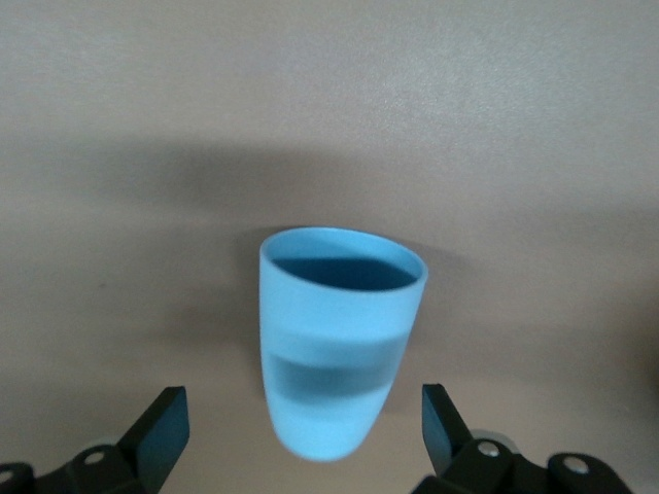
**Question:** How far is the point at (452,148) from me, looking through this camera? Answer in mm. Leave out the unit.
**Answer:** 207

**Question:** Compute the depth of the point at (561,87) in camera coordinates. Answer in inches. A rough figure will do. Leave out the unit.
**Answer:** 8

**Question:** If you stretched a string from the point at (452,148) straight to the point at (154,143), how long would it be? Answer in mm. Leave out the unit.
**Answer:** 158

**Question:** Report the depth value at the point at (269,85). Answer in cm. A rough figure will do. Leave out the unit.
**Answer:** 20

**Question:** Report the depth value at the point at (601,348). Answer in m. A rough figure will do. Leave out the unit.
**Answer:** 0.24

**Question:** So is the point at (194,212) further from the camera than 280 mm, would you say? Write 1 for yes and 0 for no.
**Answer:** 0

